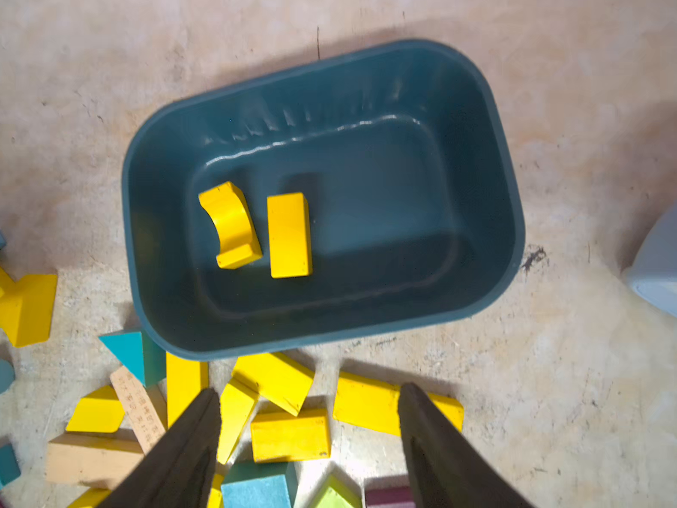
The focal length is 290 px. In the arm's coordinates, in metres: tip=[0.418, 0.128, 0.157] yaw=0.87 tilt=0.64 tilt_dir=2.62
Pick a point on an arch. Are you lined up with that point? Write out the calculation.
Arch: at (231, 224)
Where the gripper would land if lowered vertically: (330, 344)
Error right in the picture ≈ -0.078 m
Error up in the picture ≈ 0.089 m
Picture right, in the arm's axes = (cos(yaw), sin(yaw)) = (cos(0.87), sin(0.87)) = (0.645, 0.764)
Picture up, in the arm's axes = (-sin(yaw), cos(yaw)) = (-0.764, 0.645)
Move = error right · picture right + error up · picture up = -0.078 · (0.645, 0.764) + 0.089 · (-0.764, 0.645) = (-0.118, -0.002) m
Goal = tip + move = (0.418, 0.128) + (-0.118, -0.002) = (0.300, 0.126) m
Distance to move = √((-0.118)² + (-0.002)²) = 0.118 m
Lined up (within 0.02 m)? 0.118 ≥ 0.02, so no
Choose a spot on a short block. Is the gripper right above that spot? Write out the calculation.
Short block: at (289, 233)
Where the gripper would land if lowered vertically: (330, 344)
Error right in the picture ≈ -0.028 m
Error up in the picture ≈ 0.078 m
Picture right, in the arm's axes = (cos(yaw), sin(yaw)) = (cos(0.87), sin(0.87)) = (0.645, 0.764)
Picture up, in the arm's axes = (-sin(yaw), cos(yaw)) = (-0.764, 0.645)
Move = error right · picture right + error up · picture up = -0.028 · (0.645, 0.764) + 0.078 · (-0.764, 0.645) = (-0.078, 0.029) m
Goal = tip + move = (0.418, 0.128) + (-0.078, 0.029) = (0.340, 0.157) m
Distance to move = √((-0.078)² + 0.029²) = 0.083 m
Lined up (within 0.02 m)? 0.083 ≥ 0.02, so no
